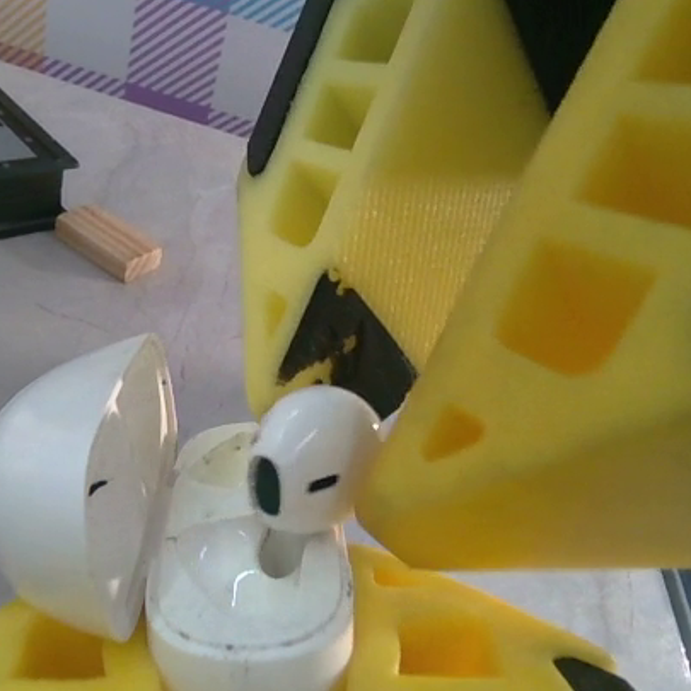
To increase the gap between the lid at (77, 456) and the white earbud at (316, 447) by moving only the lid, do I sweep it right or left in the image?
Left
Which object has less sideways clearance from the picture's left border, the white earbud at (316, 447) or the lid?
The lid
